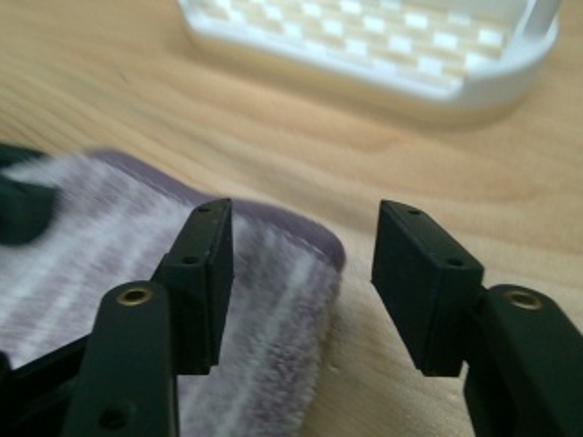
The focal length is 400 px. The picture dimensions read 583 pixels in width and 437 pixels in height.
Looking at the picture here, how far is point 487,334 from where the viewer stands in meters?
0.065

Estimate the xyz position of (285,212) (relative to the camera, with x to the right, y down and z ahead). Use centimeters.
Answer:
(-0.2, -0.2, 13.7)

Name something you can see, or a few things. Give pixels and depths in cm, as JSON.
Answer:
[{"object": "towel", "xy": [113, 264], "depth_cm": 13.0}]

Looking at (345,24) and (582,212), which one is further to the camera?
(345,24)

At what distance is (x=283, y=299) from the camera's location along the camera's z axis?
108mm

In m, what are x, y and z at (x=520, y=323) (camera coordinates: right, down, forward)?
(0.035, 0.016, 0.063)

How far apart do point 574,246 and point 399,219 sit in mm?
78

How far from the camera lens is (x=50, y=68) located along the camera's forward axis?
20.3 cm

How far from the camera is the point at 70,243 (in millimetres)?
137

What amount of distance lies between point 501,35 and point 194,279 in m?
0.165

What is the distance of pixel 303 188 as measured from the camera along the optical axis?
149mm

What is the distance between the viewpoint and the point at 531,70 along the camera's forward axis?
0.472ft

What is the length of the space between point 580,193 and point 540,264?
0.033 metres

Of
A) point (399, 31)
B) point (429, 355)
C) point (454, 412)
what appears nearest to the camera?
point (429, 355)

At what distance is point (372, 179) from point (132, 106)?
0.116 metres

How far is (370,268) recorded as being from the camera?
13.1 centimetres

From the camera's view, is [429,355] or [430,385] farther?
[430,385]

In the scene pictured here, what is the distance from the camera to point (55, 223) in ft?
0.449
